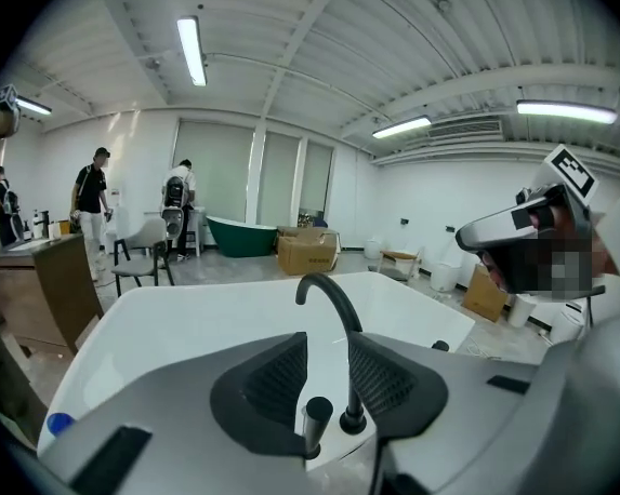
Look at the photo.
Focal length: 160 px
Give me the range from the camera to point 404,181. The depth is 3.47 metres.
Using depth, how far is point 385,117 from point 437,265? Best guess: 2.57 metres.
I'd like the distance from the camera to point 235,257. Approximately 2.73 metres.
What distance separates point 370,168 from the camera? Looks like 3.94 metres.
